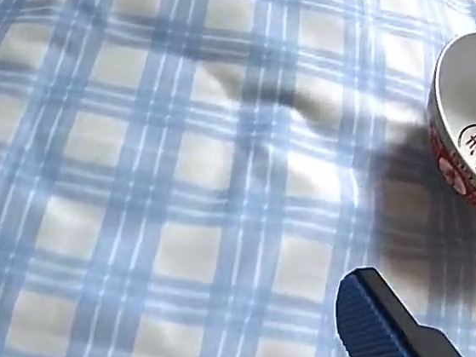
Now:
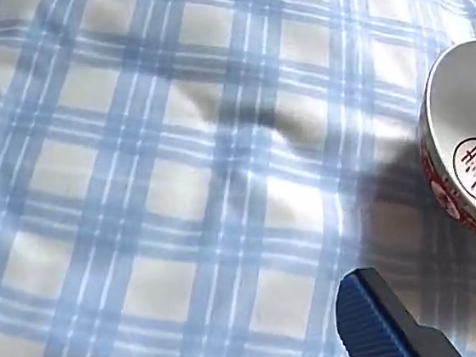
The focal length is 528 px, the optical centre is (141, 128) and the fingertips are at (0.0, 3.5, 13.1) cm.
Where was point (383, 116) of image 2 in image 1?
[394, 101]
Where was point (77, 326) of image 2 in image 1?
[108, 286]
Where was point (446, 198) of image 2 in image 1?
[453, 174]
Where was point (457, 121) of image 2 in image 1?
[462, 108]
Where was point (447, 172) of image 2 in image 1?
[455, 148]
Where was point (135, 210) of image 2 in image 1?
[164, 178]
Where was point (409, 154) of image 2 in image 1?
[417, 137]
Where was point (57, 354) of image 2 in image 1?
[88, 313]
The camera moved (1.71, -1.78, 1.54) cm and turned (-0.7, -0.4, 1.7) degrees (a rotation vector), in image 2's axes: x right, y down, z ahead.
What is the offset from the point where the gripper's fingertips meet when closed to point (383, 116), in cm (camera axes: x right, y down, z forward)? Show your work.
Match in image 1: (394, 101)
Lens distortion: too large to triangulate
Depth ≈ 27.2 cm
Right of the camera ≈ 13.5 cm
Down from the camera ≈ -0.7 cm
Offset = (right, down, depth) − fingertips = (13.5, -0.7, 27.2) − (0.0, 3.5, 13.1) = (13.5, -4.2, 14.1) cm
Between the fingers? no
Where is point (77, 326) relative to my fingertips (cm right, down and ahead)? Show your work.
Match in image 1: (108, 286)
Lens distortion: too large to triangulate
Depth ≈ 22.1 cm
Right of the camera ≈ -2.8 cm
Down from the camera ≈ 8.8 cm
Offset = (right, down, depth) − fingertips = (-2.8, 8.8, 22.1) − (0.0, 3.5, 13.1) = (-2.8, 5.3, 9.0) cm
Between the fingers? no
